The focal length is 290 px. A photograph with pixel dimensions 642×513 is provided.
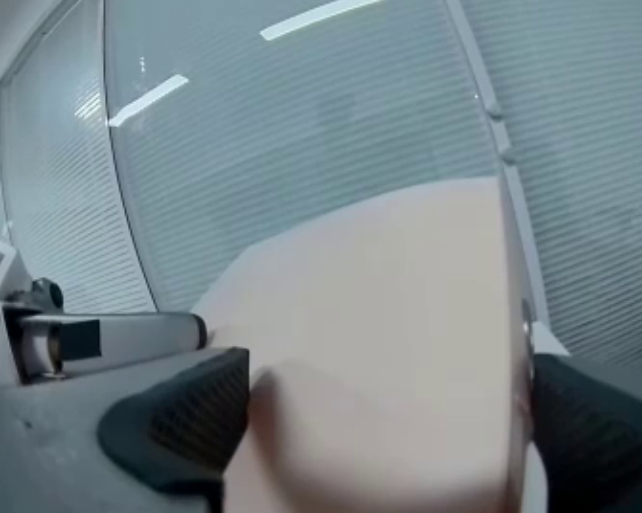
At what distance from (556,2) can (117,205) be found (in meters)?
1.396

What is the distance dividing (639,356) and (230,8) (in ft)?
5.199

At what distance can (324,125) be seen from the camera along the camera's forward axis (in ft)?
2.119

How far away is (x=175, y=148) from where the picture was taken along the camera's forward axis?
778 mm

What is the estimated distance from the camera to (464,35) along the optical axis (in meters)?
0.483

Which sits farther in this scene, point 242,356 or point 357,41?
point 357,41

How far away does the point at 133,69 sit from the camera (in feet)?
2.530

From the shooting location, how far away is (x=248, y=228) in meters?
0.767

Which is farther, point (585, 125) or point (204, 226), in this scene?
point (204, 226)

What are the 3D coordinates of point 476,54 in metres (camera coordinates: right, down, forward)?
(0.333, -0.453, 0.486)

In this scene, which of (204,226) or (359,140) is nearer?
(359,140)

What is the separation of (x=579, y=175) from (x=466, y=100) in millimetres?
336

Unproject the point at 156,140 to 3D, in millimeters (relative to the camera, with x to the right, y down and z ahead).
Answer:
(-502, -323, 793)

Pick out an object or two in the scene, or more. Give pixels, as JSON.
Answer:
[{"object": "folder", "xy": [388, 301]}]

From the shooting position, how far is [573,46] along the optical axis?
1.347 ft

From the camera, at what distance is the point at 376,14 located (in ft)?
1.774

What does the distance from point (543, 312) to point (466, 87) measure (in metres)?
0.592

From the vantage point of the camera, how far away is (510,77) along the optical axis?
487 mm
